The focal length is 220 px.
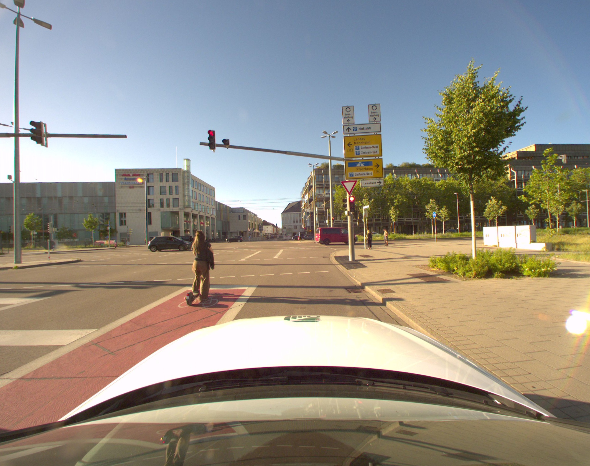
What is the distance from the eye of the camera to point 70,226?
59350 mm

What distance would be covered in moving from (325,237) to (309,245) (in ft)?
6.26

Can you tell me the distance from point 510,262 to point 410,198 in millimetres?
57255

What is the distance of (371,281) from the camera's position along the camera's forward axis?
21.5 ft

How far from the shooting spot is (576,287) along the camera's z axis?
473 cm

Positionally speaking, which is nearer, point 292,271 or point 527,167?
point 292,271

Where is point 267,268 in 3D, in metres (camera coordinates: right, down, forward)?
(-1.33, 1.57, 9.43)

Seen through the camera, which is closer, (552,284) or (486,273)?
(552,284)

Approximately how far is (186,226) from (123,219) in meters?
16.1

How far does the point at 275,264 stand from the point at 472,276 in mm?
7587

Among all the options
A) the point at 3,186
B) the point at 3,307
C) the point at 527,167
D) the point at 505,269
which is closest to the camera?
the point at 3,307

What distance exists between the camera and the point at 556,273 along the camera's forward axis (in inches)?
242

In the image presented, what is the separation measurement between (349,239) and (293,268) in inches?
652

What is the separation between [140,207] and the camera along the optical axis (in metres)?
60.7

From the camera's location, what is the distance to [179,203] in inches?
2425

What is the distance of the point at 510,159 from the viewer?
6856 mm

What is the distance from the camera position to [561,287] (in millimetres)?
4743

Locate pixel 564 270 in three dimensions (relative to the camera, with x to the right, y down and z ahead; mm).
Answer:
(7491, 1092, 6225)

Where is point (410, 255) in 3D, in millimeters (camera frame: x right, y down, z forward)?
(6047, 1290, 11969)

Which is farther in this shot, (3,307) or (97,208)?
(97,208)

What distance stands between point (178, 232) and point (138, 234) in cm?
1460

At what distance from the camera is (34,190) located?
192ft

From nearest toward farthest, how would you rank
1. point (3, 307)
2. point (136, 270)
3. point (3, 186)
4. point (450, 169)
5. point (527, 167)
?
point (3, 307) < point (450, 169) < point (136, 270) < point (3, 186) < point (527, 167)
